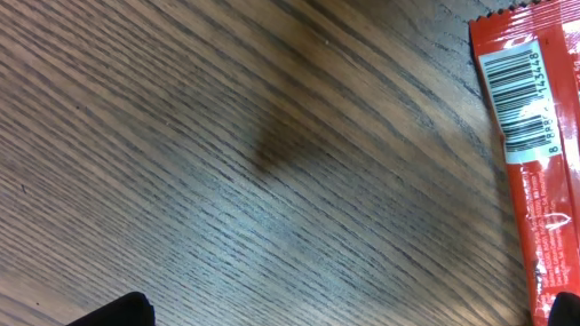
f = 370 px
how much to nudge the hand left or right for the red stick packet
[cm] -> 5.5 cm right or so.
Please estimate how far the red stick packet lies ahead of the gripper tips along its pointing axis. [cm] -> Roughly 3.8 cm.
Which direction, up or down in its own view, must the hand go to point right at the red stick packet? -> Up.
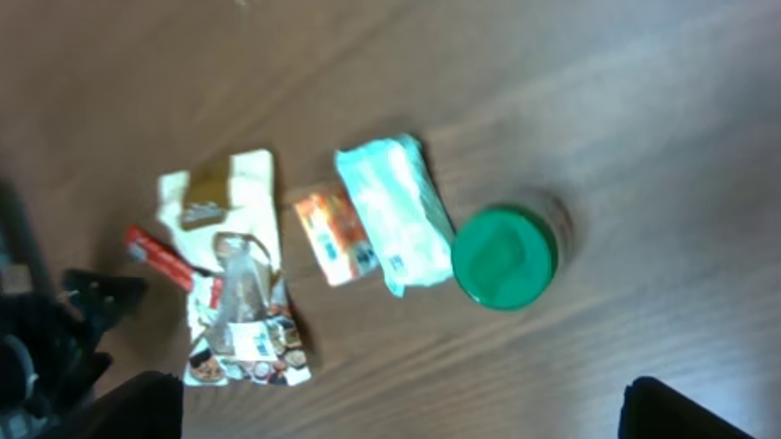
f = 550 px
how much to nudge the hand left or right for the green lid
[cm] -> 6.1 cm right or so.
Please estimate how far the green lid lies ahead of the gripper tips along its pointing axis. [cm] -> Roughly 23.0 cm.
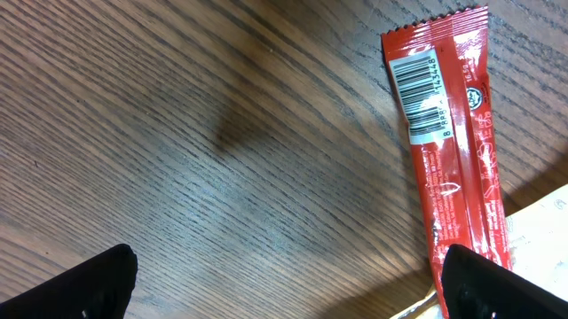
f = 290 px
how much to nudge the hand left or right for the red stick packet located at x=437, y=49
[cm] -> 5.5 cm right or so.
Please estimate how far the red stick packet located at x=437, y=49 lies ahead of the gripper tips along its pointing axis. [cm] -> Roughly 3.9 cm.
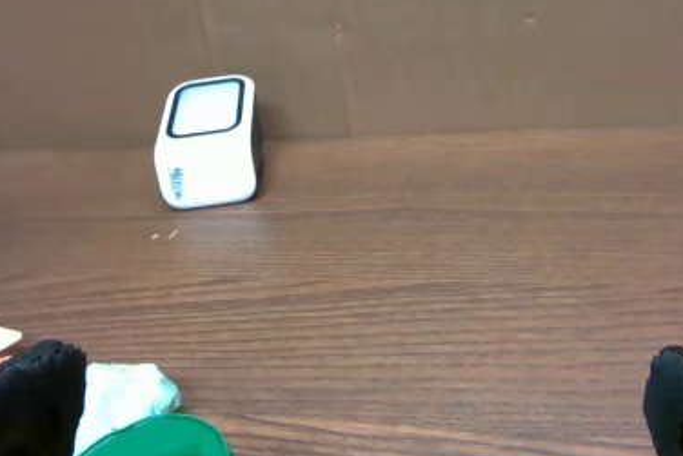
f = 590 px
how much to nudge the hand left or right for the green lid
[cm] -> 7.2 cm left or so.
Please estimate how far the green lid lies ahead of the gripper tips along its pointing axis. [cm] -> Roughly 7.4 cm.
